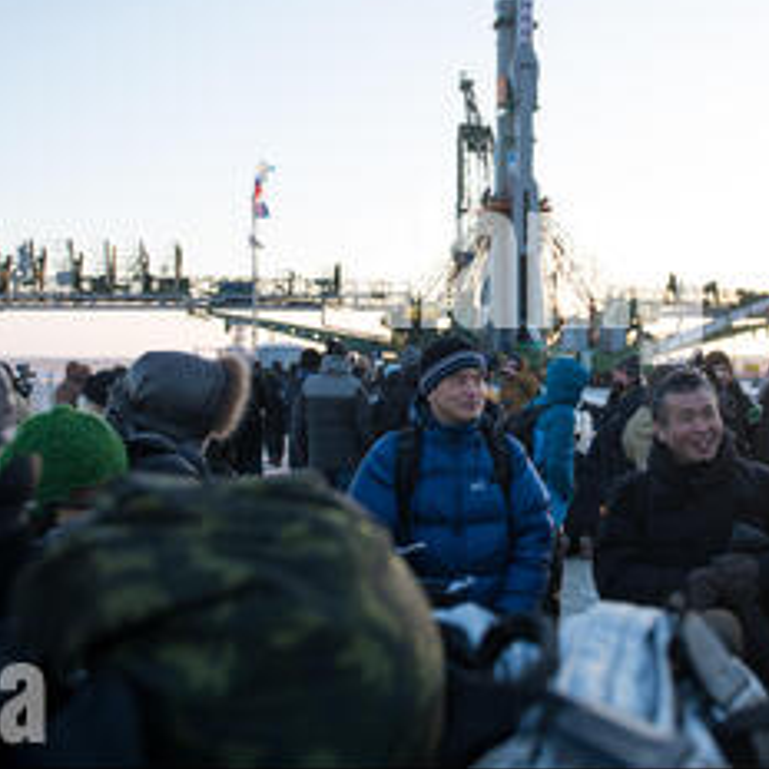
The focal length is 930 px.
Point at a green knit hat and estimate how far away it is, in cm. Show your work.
Location: (67, 452)
Edges: (4, 449), (127, 459)
Apparent size = √((127 − 4)² + (459 − 449)²) = 123 px
Physical size ≈ 20.6 cm
Distance = focal length × physical size ÷ apparent size = 930 × 20.6 ÷ 123 = 155.8 cm
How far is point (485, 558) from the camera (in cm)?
228.9
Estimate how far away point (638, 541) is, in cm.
224.8
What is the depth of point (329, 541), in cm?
87.5
